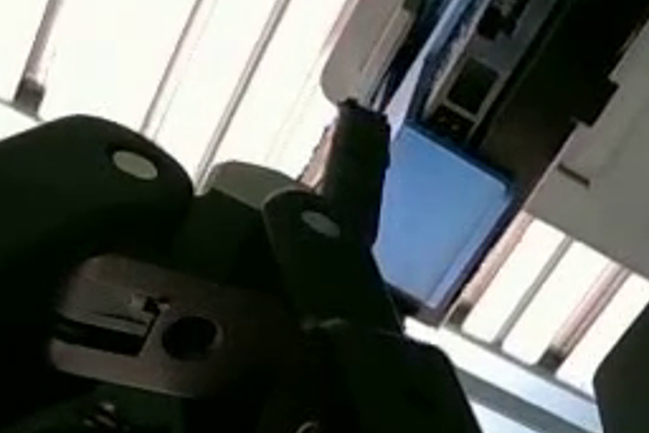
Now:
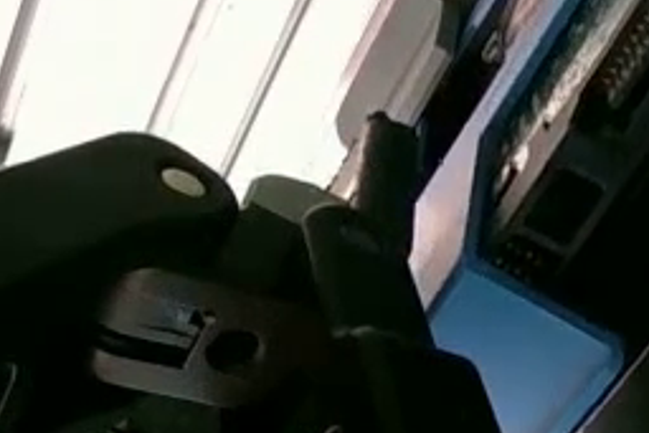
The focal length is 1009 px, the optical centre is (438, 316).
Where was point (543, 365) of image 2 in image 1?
[462, 207]
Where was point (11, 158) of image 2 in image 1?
[43, 109]
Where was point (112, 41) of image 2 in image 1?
[134, 9]
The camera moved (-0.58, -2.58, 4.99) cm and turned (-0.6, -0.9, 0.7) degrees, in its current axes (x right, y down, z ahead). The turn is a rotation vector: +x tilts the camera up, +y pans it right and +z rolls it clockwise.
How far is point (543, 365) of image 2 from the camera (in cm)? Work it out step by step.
Same point in image 1: (462, 207)
Lens distortion: small
Without the rotation = (462, 207) rotated by (0.6, 0.9, -0.7) degrees = (477, 196)
Shift in y = 196 - 365 = -169 px
Pixels from centre = 196 - 316 = -120 px
Depth = (focal length · move down - pixels from centre · move ahead) / shift = (1009 · (-2.58) - (-120) · 4.99) / (-169) = (-2603.22 - (-598.8)) / (-169) = -2004.42 / (-169) = 11.9 cm
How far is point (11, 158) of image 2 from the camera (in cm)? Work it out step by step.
Same point in image 1: (43, 109)
Lens distortion: small
Without the rotation = (43, 109) rotated by (0.6, 0.9, -0.7) degrees = (58, 104)
Shift in y = 104 - 158 = -54 px
Pixels from centre = 104 - 316 = -212 px
Depth = (focal length · move down - pixels from centre · move ahead) / shift = (1009 · (-2.58) - (-212) · 4.99) / (-54) = (-2603.22 - (-1057.88)) / (-54) = -1545.34 / (-54) = 28.6 cm
